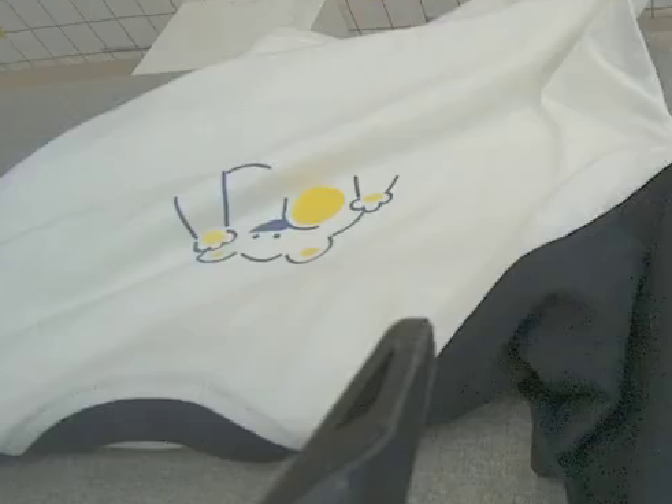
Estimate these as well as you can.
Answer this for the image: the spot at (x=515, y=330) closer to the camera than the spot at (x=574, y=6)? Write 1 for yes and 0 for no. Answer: 1
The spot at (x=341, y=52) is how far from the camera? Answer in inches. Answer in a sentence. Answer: In camera coordinates, the spot at (x=341, y=52) has a depth of 13.1 in.
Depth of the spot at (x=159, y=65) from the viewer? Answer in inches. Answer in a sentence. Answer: The z-distance from the camera to the spot at (x=159, y=65) is 37.3 in.
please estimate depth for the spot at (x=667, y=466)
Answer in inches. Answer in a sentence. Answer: The camera sees the spot at (x=667, y=466) at a depth of 5.9 in.
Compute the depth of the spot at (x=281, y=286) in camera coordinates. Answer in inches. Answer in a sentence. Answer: The scene depth at the spot at (x=281, y=286) is 10.7 in.
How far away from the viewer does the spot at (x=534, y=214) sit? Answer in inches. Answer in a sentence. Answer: The scene depth at the spot at (x=534, y=214) is 9.4 in.
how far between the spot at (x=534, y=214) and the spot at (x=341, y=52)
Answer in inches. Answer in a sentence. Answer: The 3D distance between the spot at (x=534, y=214) and the spot at (x=341, y=52) comes to 5.5 in.
